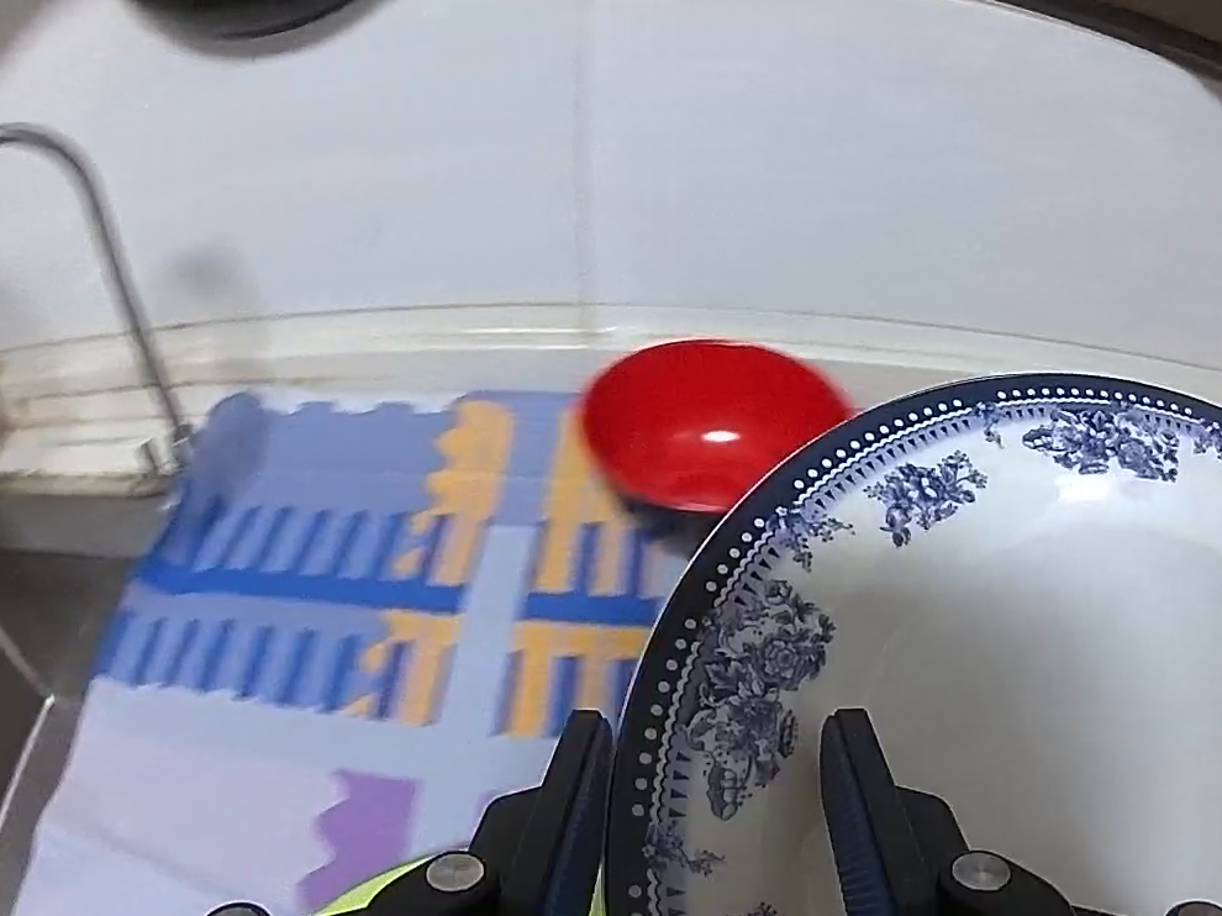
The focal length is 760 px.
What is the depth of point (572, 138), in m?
0.324
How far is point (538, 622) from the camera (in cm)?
31.7
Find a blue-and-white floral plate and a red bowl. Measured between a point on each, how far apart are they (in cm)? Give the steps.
Blue-and-white floral plate: pixel (1106, 621), depth ≈ 14.5 cm
Red bowl: pixel (688, 426), depth ≈ 36.6 cm
Gap in the image plane ≈ 12.0 cm
Depth gap = 36.6 - 14.5 = 22.1 cm
Total distance = √(gap in the image plane² + depth gap²) = √(12.0² + 22.1²) = 25.1 cm
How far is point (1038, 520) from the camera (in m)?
0.149
